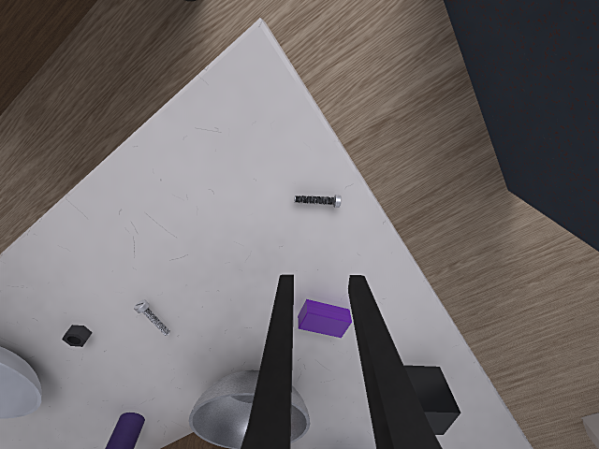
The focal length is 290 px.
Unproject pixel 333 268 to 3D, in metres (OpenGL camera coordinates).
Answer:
(0.025, -0.032, -0.206)

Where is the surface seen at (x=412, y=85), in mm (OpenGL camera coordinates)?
(276, 340, -700)

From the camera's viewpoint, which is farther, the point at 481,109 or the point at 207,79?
the point at 481,109

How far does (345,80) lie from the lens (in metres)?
0.69

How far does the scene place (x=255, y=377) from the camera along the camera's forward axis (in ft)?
0.80

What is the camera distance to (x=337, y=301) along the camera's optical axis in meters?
0.22

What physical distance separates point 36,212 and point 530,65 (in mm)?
1267

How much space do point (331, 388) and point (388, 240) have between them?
0.19m

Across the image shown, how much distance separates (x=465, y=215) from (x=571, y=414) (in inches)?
65.90

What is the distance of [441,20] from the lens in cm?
63.1

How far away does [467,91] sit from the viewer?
2.327 feet

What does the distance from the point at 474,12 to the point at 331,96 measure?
31.3 centimetres

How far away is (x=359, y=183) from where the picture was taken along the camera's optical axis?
171 mm

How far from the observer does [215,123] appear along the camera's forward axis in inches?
5.93

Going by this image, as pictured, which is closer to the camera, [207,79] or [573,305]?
[207,79]

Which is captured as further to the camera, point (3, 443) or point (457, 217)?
point (457, 217)

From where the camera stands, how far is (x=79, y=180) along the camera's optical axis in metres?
0.81
